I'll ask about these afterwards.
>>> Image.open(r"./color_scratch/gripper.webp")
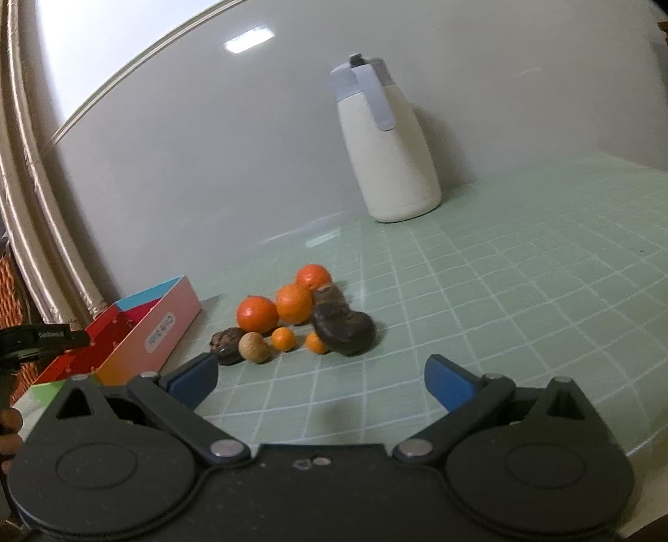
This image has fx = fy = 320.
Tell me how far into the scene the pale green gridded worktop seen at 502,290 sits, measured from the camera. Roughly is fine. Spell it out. Twenty-three centimetres.
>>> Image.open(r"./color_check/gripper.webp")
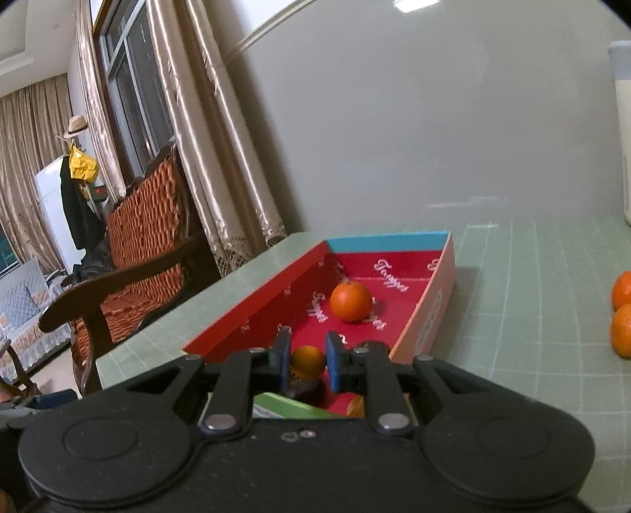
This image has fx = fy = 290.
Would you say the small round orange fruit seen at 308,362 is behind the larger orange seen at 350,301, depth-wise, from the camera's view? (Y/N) N.
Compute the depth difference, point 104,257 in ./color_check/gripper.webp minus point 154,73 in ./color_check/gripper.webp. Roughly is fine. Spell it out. Sixty-five centimetres.
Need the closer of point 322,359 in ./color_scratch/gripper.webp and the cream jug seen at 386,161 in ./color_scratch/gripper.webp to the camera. Point 322,359 in ./color_scratch/gripper.webp.
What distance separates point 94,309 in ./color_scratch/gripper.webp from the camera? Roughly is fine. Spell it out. Sixty-nine centimetres.
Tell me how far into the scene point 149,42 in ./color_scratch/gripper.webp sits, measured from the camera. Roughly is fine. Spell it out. Fifty centimetres.
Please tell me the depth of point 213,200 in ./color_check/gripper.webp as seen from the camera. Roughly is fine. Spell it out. Sixty-nine centimetres.
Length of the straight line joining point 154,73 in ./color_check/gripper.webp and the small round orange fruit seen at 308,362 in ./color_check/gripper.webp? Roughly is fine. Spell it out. One hundred sixty-nine centimetres.
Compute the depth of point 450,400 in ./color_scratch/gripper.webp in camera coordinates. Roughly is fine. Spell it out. Ten centimetres.
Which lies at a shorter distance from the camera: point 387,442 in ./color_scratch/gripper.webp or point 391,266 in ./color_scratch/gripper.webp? Point 387,442 in ./color_scratch/gripper.webp.
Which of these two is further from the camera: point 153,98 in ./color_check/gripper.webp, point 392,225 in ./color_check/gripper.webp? Point 153,98 in ./color_check/gripper.webp.
